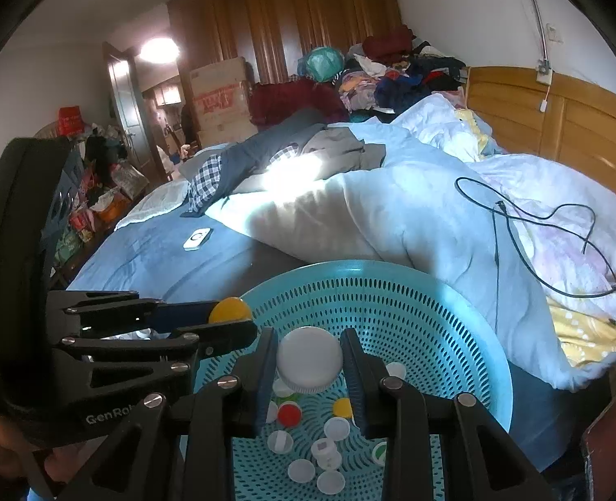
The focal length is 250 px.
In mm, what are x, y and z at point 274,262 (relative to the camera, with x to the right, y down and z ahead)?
(-74, 27, 562)

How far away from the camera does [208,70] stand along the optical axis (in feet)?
4.373

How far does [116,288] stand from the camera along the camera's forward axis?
1.818 ft

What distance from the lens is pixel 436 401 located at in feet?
0.213

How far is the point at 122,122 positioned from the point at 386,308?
247.7cm

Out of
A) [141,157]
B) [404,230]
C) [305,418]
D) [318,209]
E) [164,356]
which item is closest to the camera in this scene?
[164,356]

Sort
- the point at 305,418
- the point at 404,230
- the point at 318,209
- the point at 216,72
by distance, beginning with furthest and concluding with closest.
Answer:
the point at 216,72 → the point at 318,209 → the point at 404,230 → the point at 305,418

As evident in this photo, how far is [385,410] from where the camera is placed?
0.064 m

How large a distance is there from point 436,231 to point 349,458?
36.8cm

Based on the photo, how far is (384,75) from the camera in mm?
1295

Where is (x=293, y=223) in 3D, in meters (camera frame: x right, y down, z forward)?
(-0.036, -0.066, 0.609)

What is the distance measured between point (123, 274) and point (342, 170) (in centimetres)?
75.1

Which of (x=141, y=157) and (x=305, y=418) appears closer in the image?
(x=305, y=418)

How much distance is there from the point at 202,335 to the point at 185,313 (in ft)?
0.120

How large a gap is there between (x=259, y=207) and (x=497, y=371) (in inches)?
26.25

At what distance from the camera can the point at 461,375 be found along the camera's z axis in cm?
22.8

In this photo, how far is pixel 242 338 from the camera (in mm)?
138

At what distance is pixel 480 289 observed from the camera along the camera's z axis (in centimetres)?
30.5

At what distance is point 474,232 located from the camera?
377 millimetres

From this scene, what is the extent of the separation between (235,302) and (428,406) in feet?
0.422

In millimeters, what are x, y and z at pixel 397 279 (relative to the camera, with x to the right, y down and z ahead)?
(120, 37, 322)

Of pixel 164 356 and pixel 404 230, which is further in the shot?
pixel 404 230

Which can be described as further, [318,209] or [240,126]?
[240,126]
